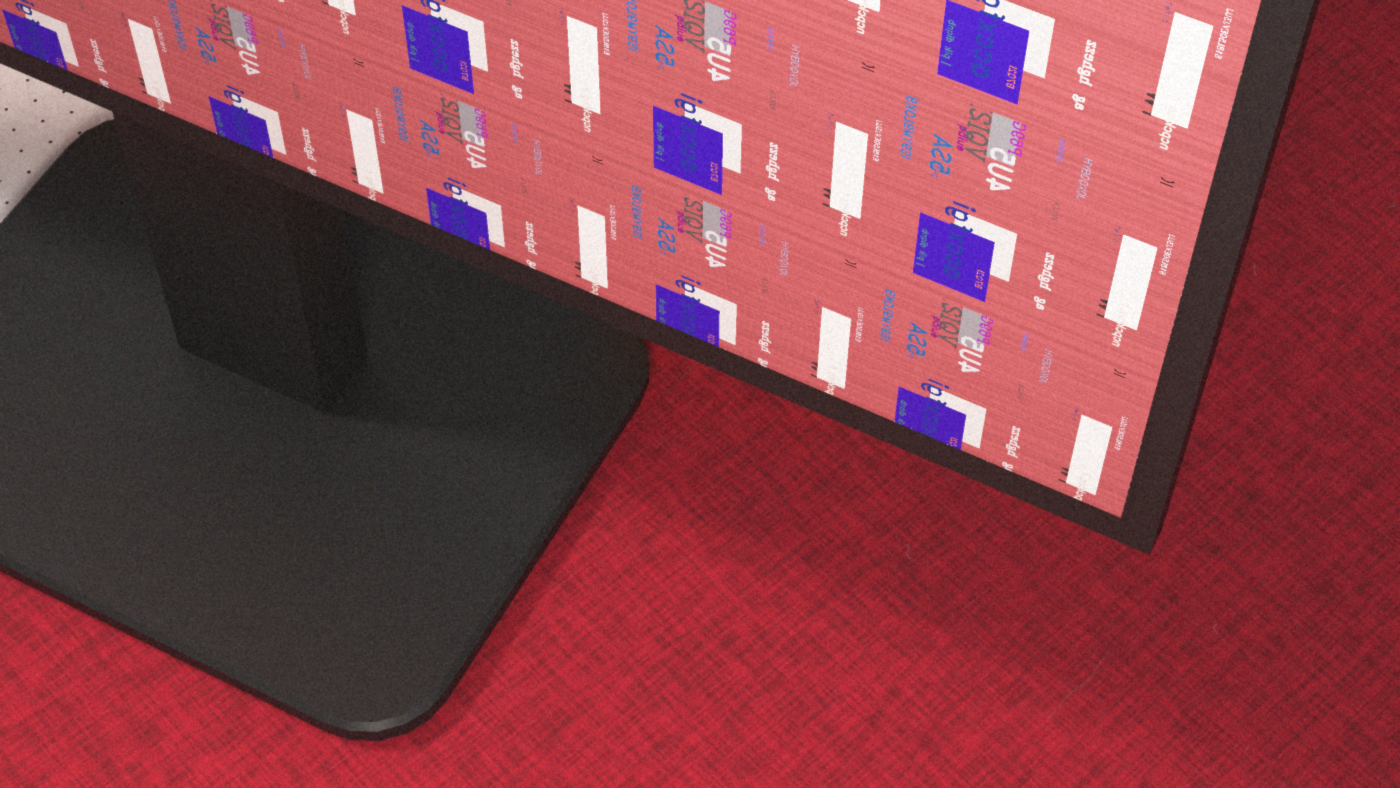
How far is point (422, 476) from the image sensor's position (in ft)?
2.510

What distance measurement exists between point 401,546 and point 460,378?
64 mm

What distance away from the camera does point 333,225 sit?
0.729 metres

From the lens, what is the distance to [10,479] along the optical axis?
0.764m

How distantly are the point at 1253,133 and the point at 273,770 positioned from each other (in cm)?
37.0

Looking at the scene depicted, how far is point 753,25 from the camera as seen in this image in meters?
0.522

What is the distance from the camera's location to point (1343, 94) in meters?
0.870

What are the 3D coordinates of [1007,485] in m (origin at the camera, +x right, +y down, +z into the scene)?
(0.075, 0.022, 0.607)

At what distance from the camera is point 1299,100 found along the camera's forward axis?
86.9 centimetres

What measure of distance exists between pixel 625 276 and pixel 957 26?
5.90 inches

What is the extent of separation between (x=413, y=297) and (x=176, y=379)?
8.0 centimetres

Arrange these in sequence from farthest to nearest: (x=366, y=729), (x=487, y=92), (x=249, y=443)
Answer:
1. (x=249, y=443)
2. (x=366, y=729)
3. (x=487, y=92)

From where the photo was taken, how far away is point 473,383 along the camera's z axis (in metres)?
0.785

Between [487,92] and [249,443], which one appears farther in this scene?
[249,443]

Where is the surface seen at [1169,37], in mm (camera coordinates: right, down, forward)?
(88, -67, 467)

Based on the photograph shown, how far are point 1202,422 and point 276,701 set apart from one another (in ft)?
0.989

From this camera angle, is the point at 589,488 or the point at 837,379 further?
the point at 589,488

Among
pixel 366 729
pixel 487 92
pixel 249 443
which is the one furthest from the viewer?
pixel 249 443

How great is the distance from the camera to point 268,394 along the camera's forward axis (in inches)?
30.80

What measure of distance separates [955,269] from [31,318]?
0.367 m

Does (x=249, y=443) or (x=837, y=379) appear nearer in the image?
(x=837, y=379)

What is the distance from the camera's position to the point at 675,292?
61.3 cm

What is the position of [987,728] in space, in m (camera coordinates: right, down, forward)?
(0.084, 0.098, 0.728)
